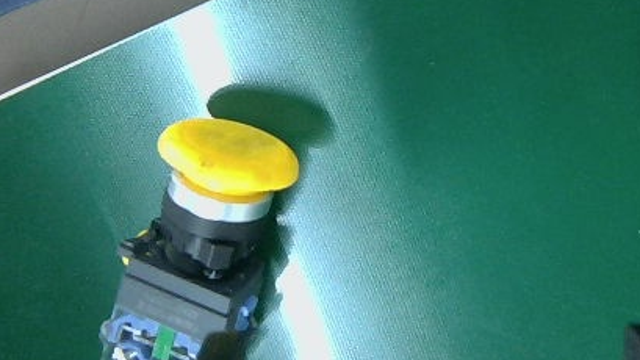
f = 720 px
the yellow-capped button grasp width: 1 inch
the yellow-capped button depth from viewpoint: 8 inches
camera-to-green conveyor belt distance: 8 inches
